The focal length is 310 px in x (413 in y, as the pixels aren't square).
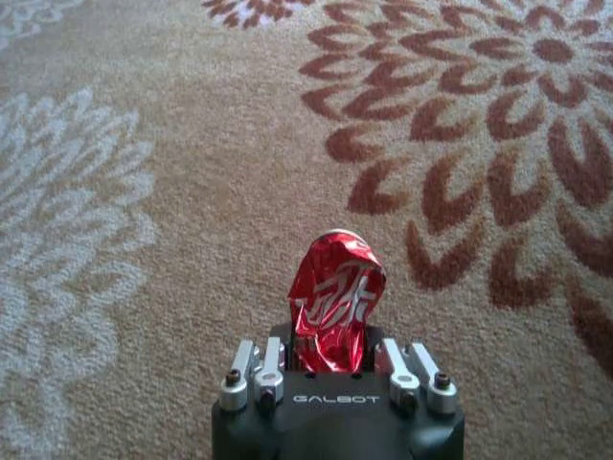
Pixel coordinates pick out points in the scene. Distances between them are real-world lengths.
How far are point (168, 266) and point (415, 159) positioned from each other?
0.761 feet

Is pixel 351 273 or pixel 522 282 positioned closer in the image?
pixel 351 273

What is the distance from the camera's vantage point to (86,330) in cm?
24.3

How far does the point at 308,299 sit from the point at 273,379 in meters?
0.055

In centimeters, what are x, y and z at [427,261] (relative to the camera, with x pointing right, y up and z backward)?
(9.0, -1.6, -23.9)

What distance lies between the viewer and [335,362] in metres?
0.165

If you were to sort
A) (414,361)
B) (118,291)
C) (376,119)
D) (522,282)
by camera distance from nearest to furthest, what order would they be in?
(414,361)
(522,282)
(118,291)
(376,119)

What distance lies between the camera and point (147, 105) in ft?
1.256

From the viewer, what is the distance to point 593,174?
0.858ft

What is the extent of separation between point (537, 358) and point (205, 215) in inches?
10.52

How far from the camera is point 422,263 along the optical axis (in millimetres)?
239

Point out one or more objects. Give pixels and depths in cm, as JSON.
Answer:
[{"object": "red wrapper", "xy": [334, 298], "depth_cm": 17.4}]

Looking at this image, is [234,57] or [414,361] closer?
[414,361]

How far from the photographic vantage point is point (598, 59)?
334mm

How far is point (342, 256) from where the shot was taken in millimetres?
177

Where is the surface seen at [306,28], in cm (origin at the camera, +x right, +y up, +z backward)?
(-0.6, 21.2, -43.0)

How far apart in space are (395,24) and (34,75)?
51.2 cm

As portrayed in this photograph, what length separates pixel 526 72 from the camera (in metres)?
0.336
